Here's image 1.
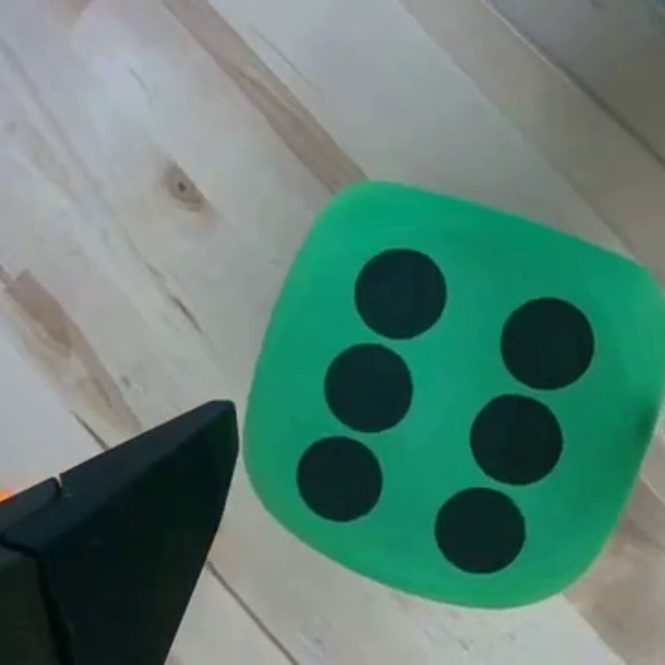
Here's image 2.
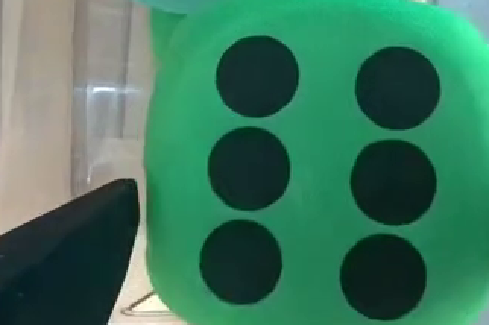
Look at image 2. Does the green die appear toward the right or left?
right
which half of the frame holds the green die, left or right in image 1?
right
